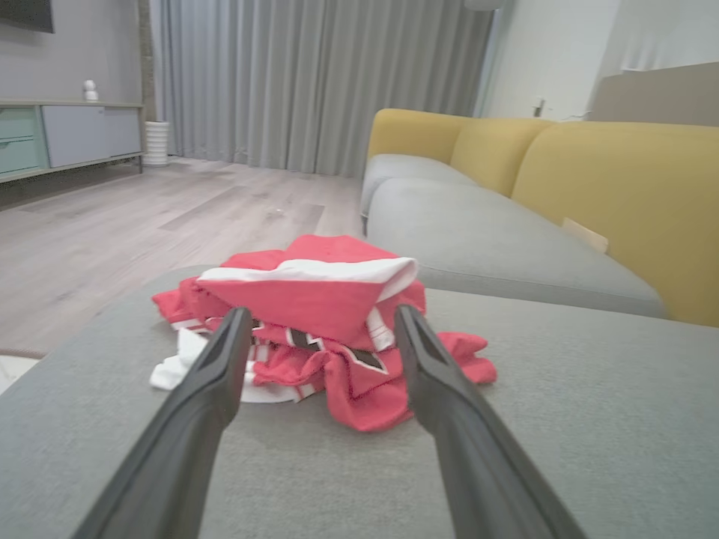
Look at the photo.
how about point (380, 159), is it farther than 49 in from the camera Yep.
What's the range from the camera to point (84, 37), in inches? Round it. ~93 in.
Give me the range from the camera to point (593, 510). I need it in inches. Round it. ~9 in.
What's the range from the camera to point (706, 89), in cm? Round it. ~119 cm.
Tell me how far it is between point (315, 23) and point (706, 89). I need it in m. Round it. ~3.10 m.
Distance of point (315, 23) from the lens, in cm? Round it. ~334 cm.
